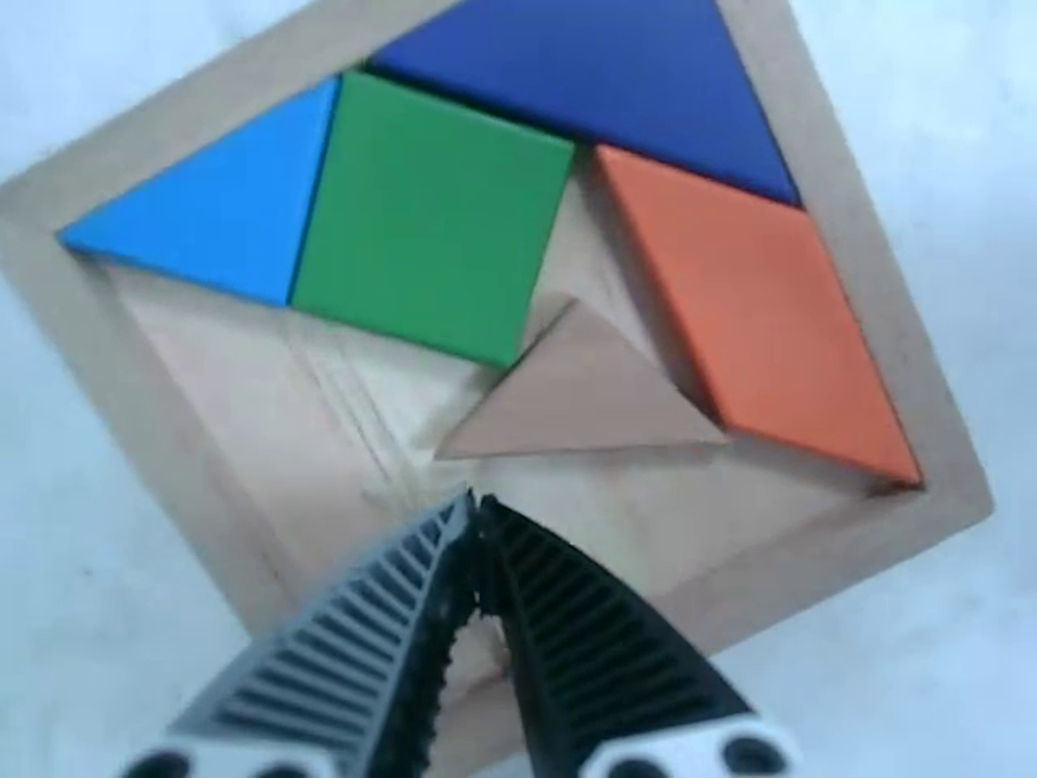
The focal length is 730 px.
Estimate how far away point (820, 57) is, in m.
0.12
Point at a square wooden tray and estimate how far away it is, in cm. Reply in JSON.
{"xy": [890, 324], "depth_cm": 11.9}
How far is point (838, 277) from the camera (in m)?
0.12
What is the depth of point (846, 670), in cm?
14.1
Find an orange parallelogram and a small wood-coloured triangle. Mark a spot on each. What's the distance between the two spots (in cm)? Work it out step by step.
Orange parallelogram: pixel (754, 310), depth ≈ 11.6 cm
Small wood-coloured triangle: pixel (584, 397), depth ≈ 11.7 cm
Difference across the image ≈ 3.0 cm
Depth difference = 11.7 − 11.6 = 0.1 cm
Distance = √(difference across the image² + depth difference²) = √(3.0² + 0.1²) = 3.0 cm
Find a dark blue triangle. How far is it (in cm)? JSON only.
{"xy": [600, 73], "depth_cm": 10.8}
